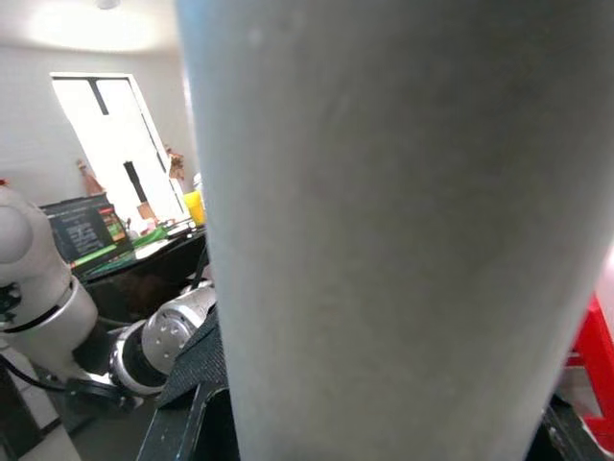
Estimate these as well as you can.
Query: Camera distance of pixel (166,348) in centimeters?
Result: 28 cm
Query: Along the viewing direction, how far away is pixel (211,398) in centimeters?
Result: 6 cm
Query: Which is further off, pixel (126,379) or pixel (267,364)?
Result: pixel (126,379)
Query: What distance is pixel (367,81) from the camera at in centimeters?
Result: 4 cm
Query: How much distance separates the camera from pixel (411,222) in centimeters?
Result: 4 cm
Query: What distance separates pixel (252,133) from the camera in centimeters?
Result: 4 cm
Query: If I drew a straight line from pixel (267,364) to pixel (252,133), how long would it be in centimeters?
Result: 3 cm
